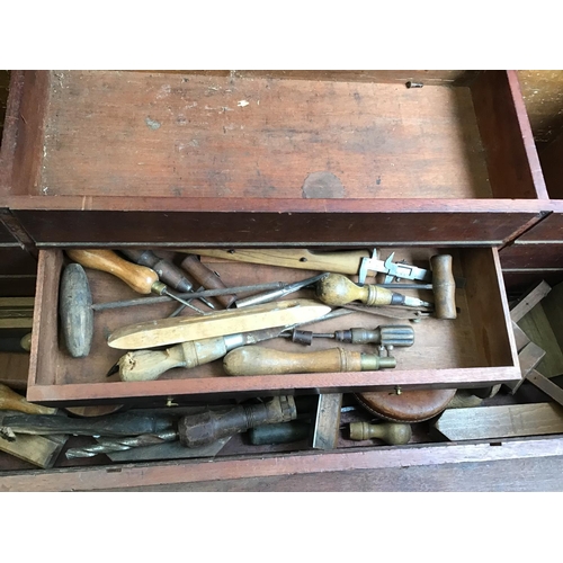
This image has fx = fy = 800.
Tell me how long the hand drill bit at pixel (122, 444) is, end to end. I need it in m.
0.098 m
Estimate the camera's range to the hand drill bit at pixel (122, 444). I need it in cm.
69.6 cm
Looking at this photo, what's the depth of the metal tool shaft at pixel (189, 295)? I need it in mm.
684 mm
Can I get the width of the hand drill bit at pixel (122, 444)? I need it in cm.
1.1 cm
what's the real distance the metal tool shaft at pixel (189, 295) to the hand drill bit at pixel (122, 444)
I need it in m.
0.143 m
